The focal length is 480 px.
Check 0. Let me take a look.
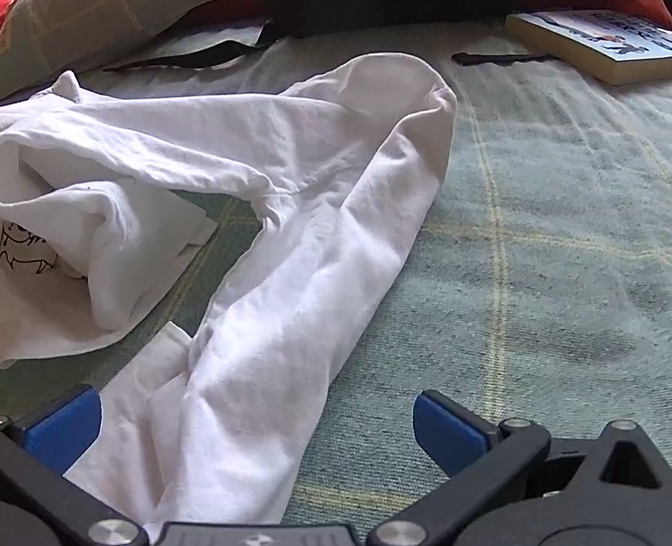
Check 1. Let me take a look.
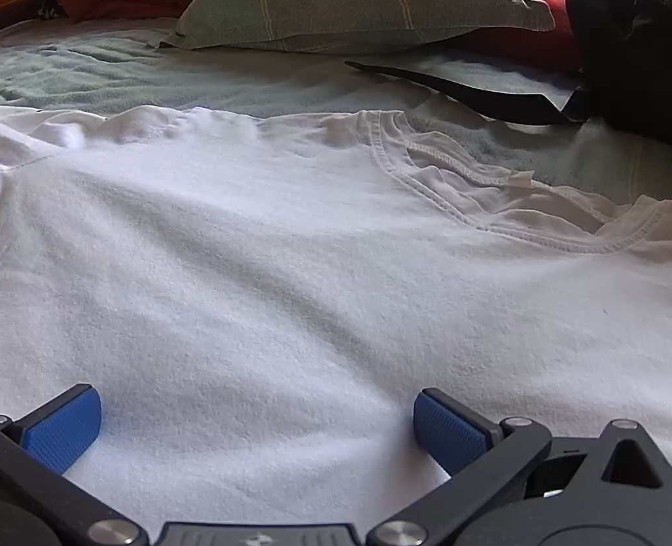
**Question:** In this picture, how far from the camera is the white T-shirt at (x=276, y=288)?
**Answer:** about 18.1cm

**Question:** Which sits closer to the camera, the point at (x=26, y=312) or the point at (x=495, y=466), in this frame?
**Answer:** the point at (x=495, y=466)

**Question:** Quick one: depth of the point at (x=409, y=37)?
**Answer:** about 45.7cm

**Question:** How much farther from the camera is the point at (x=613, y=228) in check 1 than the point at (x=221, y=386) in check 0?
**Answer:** 7.8cm

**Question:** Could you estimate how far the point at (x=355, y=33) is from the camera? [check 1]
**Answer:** about 46.4cm

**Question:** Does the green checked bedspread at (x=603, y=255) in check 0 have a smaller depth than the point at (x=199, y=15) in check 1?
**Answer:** yes

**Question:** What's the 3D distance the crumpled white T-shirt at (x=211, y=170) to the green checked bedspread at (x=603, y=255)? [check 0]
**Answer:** about 21.8cm

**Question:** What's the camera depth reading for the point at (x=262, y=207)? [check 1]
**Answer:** about 22.6cm

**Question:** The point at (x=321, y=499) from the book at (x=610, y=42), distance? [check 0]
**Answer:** about 57.6cm

